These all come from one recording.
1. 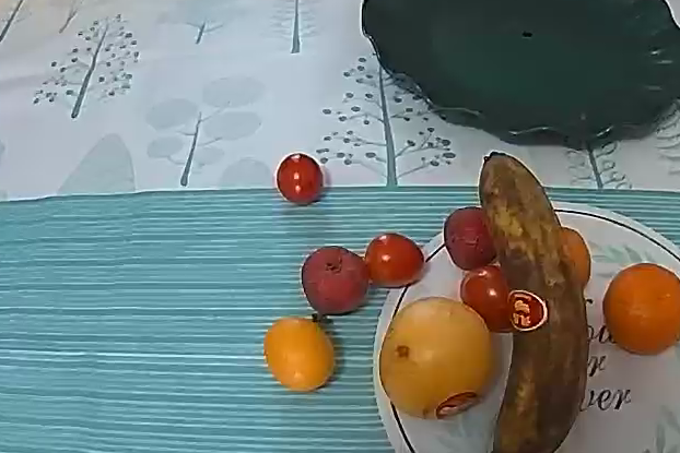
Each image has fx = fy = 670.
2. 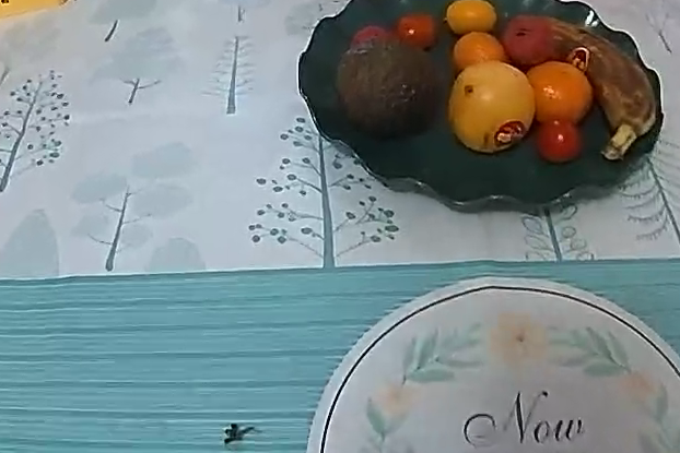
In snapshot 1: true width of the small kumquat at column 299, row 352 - 33 millimeters
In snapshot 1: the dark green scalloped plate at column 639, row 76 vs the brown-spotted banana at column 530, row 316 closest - the brown-spotted banana
